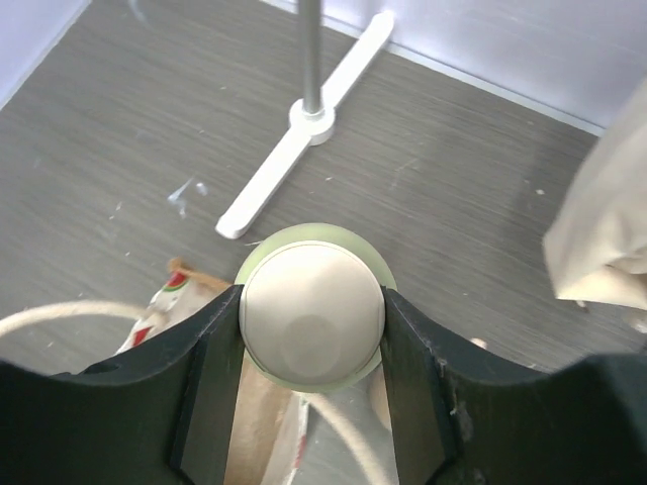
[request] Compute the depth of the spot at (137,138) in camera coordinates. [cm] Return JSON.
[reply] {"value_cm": 53}
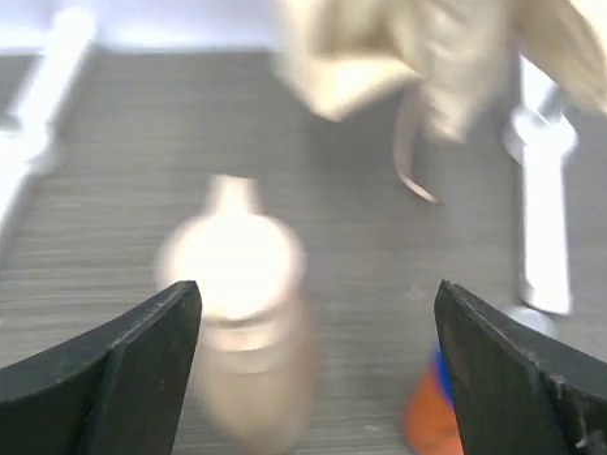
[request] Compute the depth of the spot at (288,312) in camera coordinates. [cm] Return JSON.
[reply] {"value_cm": 23}
